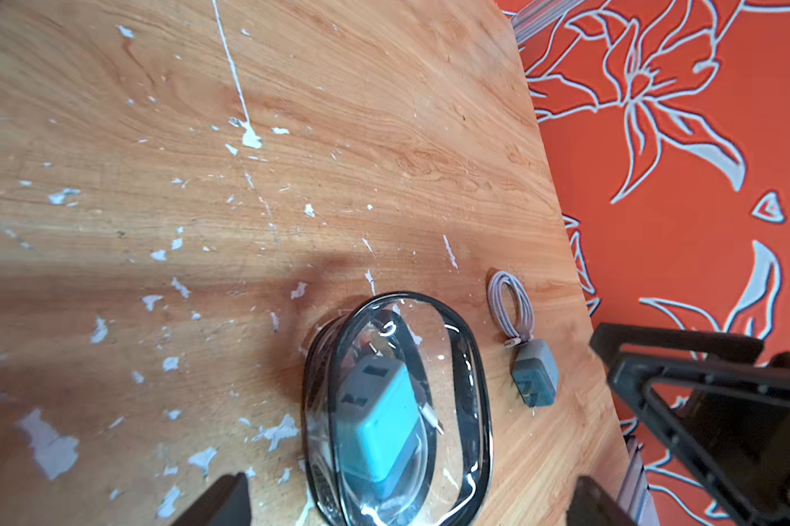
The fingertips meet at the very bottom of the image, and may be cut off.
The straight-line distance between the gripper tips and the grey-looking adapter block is 26.4 centimeters.
